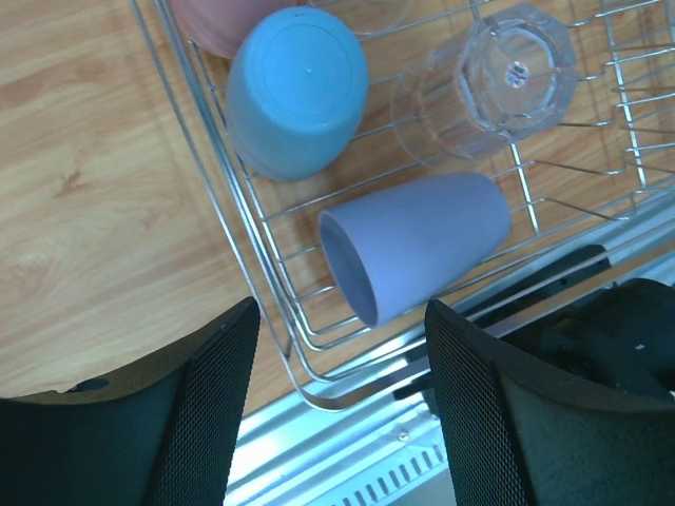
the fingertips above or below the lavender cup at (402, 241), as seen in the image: below
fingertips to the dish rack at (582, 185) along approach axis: 0.20 meters
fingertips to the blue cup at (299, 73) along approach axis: 0.08 meters
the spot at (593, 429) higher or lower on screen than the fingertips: lower
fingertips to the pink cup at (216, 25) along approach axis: 0.15 meters
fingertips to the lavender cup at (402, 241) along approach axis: 0.07 meters
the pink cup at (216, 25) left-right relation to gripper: left
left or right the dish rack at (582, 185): right
